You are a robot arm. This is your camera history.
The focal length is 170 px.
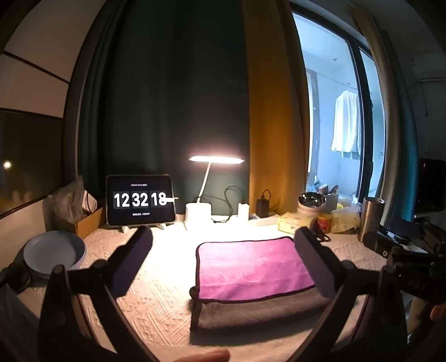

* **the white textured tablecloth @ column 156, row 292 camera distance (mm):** 264
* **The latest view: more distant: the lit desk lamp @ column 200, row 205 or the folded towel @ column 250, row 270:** lit desk lamp
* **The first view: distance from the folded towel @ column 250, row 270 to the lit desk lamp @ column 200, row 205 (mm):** 320
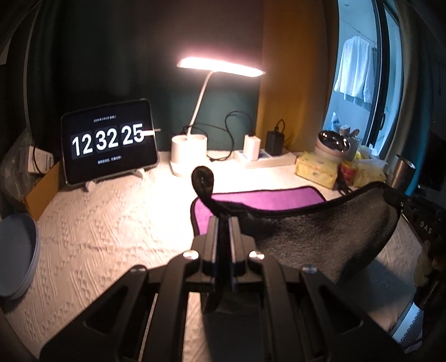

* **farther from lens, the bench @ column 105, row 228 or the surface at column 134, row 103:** surface at column 134, row 103
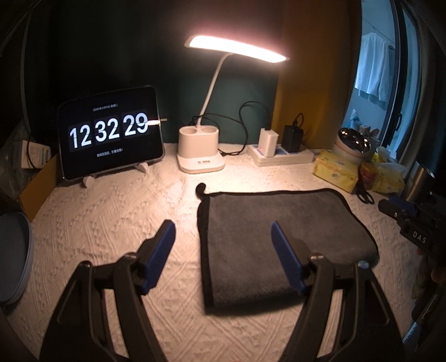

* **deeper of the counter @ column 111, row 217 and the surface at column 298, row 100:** surface at column 298, row 100
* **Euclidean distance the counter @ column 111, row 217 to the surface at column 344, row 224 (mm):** 407
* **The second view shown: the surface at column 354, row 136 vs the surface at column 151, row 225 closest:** surface at column 151, row 225
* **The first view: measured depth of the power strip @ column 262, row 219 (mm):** 627
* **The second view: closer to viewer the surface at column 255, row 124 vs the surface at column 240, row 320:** surface at column 240, row 320
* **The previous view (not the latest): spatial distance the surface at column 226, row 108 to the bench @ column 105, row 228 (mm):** 404
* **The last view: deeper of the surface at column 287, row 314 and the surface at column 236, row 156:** surface at column 236, row 156
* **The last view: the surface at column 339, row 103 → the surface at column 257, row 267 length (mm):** 509
